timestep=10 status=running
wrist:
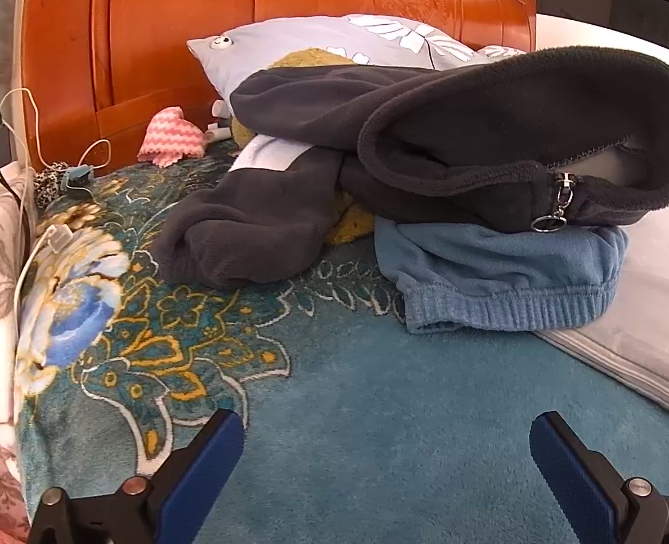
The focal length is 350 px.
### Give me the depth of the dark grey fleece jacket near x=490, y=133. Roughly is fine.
The depth is 14 centimetres.

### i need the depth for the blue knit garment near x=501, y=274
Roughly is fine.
Around 18 centimetres.

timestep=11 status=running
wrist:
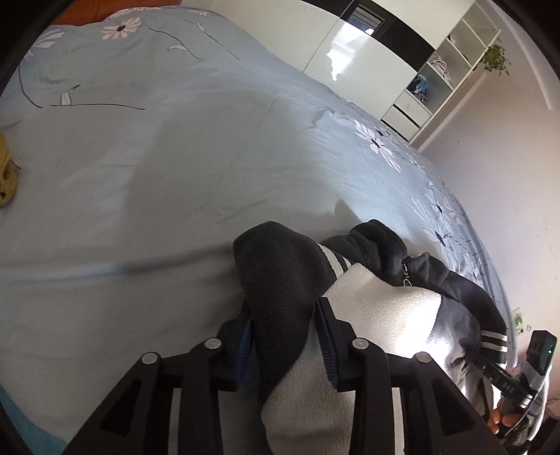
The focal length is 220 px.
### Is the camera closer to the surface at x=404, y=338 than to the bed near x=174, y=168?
Yes.

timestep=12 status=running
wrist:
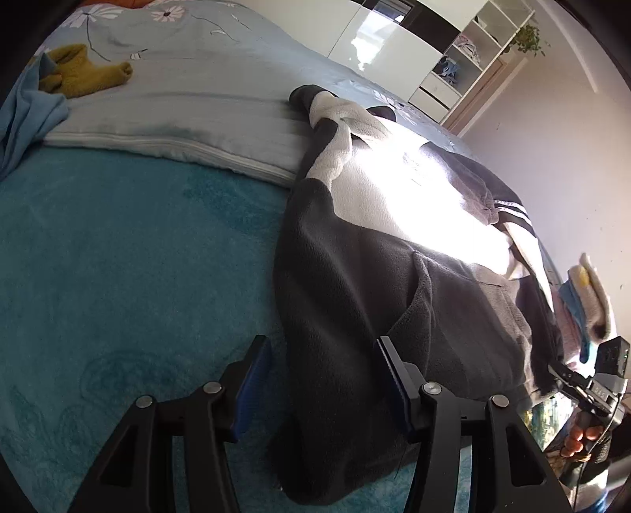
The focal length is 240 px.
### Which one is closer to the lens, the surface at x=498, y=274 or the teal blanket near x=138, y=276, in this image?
the teal blanket near x=138, y=276

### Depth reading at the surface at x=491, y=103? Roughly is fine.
Maybe 208 centimetres.

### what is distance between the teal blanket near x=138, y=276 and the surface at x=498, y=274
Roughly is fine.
They're about 34 centimetres apart.

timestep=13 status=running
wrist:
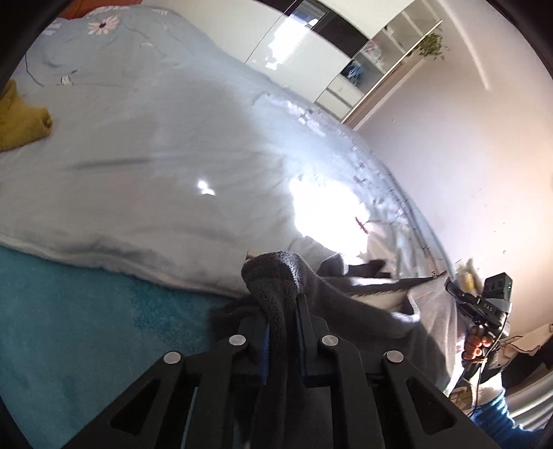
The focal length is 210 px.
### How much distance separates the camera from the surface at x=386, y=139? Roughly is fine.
262 centimetres or so.

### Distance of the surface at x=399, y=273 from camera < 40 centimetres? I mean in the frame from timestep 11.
Yes.

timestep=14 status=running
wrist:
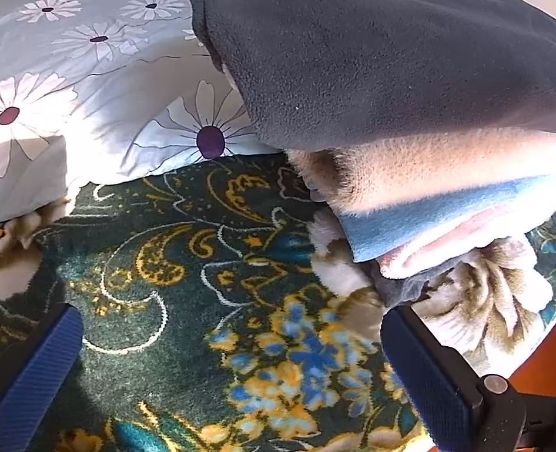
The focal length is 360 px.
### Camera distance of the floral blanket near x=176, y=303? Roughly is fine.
Somewhere near 25 centimetres.

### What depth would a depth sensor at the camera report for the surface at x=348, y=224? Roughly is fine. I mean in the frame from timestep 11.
27 centimetres, roughly.

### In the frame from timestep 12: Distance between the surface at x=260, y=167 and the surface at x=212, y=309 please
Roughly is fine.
They're about 12 centimetres apart.

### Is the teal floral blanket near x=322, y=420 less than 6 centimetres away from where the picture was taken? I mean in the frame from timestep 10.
No.

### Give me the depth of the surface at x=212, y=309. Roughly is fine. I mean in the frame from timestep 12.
Depth: 11 centimetres.

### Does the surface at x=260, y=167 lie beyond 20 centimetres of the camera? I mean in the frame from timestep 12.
No.

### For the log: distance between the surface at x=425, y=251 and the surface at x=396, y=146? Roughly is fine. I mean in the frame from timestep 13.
Somewhere around 250 centimetres.

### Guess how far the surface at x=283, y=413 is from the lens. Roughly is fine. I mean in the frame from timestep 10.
About 14 centimetres.

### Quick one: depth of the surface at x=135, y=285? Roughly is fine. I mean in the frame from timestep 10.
Roughly 23 centimetres.

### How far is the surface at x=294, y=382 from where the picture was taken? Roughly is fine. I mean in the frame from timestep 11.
Somewhere near 9 centimetres.

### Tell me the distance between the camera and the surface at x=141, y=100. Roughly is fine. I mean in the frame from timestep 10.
I'd estimate 46 centimetres.

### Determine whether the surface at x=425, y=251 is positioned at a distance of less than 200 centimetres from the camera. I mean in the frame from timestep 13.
Yes.

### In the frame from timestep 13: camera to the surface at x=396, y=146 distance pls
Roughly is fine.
It's about 245 centimetres away.

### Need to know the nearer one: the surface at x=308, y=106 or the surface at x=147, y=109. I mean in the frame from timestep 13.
The surface at x=147, y=109 is nearer the lens.

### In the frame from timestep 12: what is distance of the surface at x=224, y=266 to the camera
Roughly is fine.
That's 13 centimetres.

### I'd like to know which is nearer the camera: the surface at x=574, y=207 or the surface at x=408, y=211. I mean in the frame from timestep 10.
The surface at x=574, y=207 is nearer the lens.

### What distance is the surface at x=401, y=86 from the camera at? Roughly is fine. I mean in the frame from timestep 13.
It's about 235 centimetres away.

